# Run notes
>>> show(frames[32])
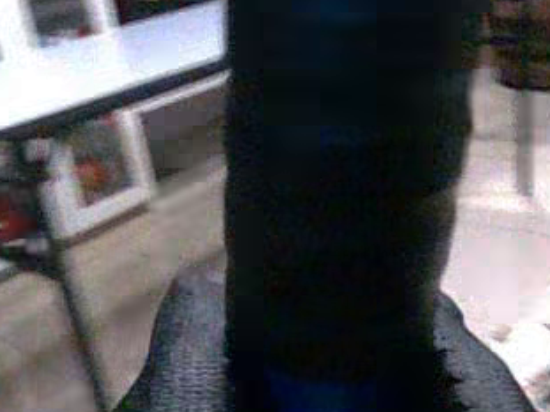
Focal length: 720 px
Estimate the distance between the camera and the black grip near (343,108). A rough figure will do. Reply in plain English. Measured from the camera, the black grip near (343,108) is 6 centimetres away.
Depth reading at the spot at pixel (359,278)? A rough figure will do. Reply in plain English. From the viewpoint of this photo, the spot at pixel (359,278) is 7 centimetres away.
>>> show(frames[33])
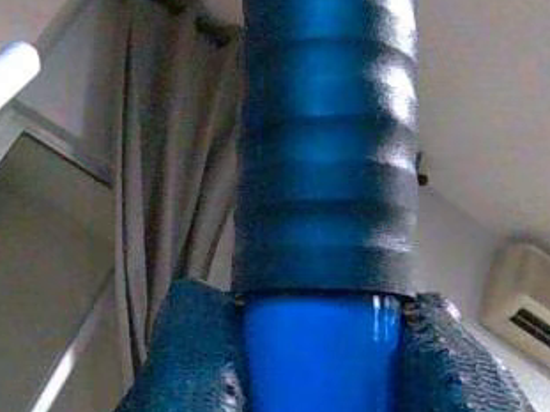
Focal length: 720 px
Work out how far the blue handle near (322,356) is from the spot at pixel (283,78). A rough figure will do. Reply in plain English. A string stretched from the blue handle near (322,356) to the spot at pixel (283,78) would measure 3 centimetres.
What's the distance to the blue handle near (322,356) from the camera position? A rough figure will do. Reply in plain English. The picture puts the blue handle near (322,356) at a depth of 8 centimetres.
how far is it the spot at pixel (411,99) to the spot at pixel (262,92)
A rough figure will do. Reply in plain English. distance from the spot at pixel (411,99) to the spot at pixel (262,92) is roughly 2 centimetres
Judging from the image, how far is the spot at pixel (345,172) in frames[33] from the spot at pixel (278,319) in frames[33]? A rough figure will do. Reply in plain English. Going straight from the spot at pixel (345,172) in frames[33] to the spot at pixel (278,319) in frames[33] covers 2 centimetres.
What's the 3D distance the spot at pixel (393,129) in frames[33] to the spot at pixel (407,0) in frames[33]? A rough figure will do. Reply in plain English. A straight line from the spot at pixel (393,129) in frames[33] to the spot at pixel (407,0) in frames[33] would be 2 centimetres long.
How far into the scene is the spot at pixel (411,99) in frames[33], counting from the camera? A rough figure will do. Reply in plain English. The distance from the camera to the spot at pixel (411,99) in frames[33] is 9 centimetres.
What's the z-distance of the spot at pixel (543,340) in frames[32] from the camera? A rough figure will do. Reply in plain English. Seen from the camera, the spot at pixel (543,340) in frames[32] lies at a depth of 139 centimetres.
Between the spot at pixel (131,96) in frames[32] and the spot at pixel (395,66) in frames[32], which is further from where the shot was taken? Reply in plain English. Of the spot at pixel (395,66) in frames[32] and the spot at pixel (131,96) in frames[32], the more distant from the viewpoint is the spot at pixel (131,96) in frames[32].
